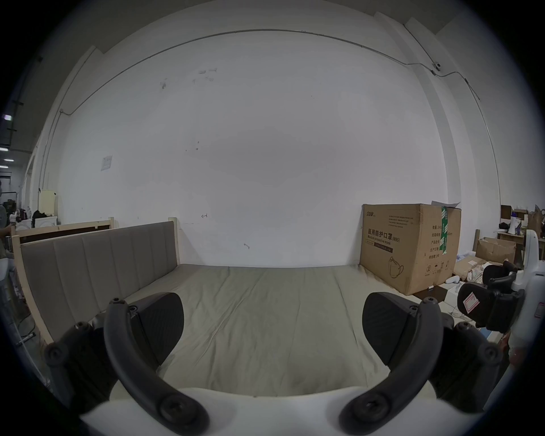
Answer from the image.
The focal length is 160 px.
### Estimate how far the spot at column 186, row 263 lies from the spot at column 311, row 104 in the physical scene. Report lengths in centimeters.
Close to 172 cm.

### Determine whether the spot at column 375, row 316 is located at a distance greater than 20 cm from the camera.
no

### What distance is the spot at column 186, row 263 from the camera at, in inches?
That's 47 in.

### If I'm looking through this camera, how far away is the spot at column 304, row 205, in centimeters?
119 cm from the camera.

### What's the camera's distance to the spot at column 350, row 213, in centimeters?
About 120 cm.

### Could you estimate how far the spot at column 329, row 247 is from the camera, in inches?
The spot at column 329, row 247 sits about 48 in away.

